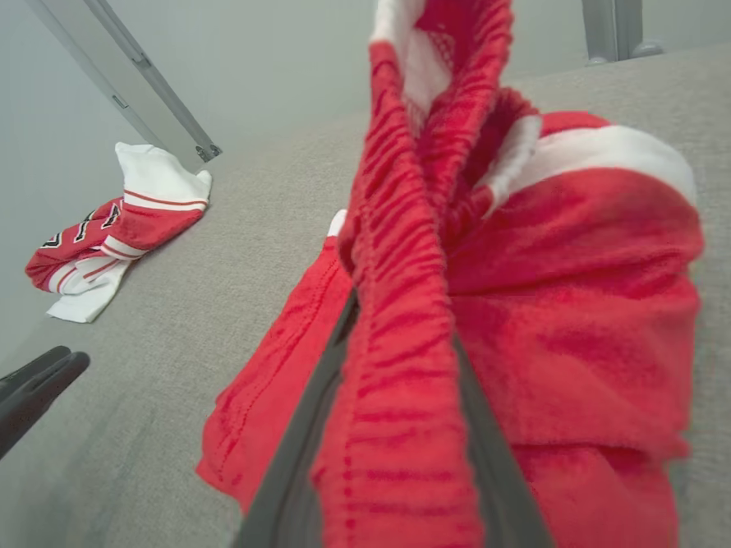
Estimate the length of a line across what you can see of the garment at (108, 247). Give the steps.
Actual size ≈ 21.3 cm
Endpoints: (56, 316), (175, 159)
Size in the image = √((175 − 56)² + (316 − 159)²) = 197 px
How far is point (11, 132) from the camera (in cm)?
82.8
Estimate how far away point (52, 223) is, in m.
0.880
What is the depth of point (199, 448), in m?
0.210
